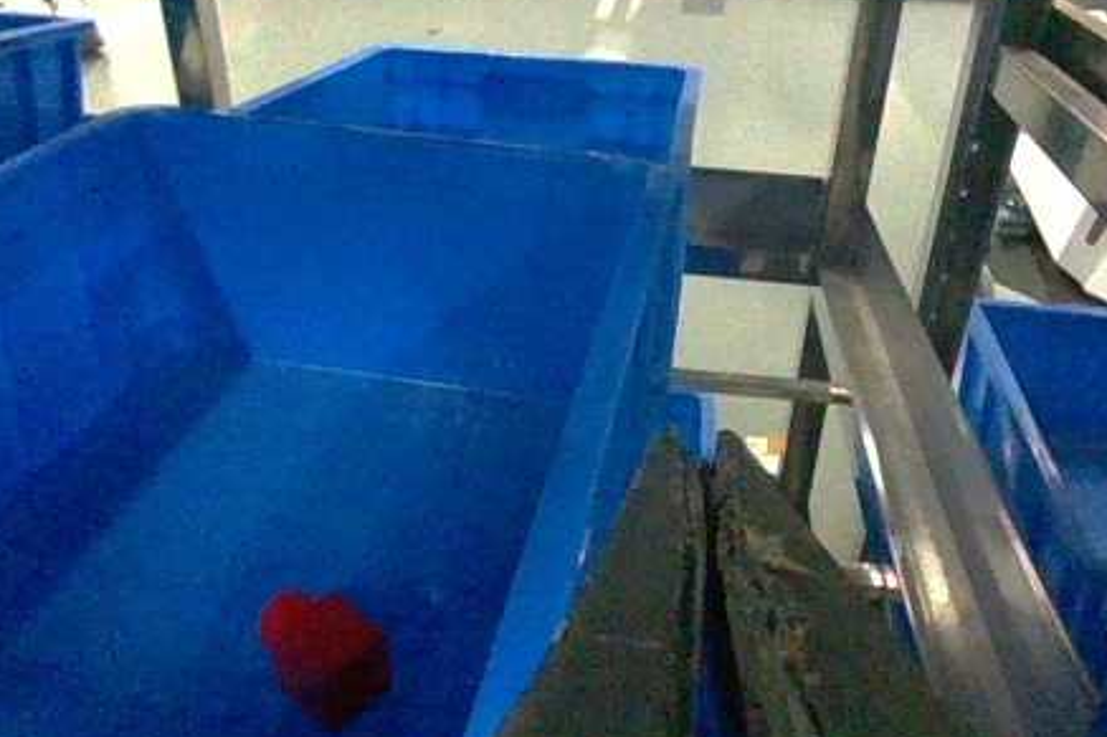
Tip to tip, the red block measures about six centimetres.
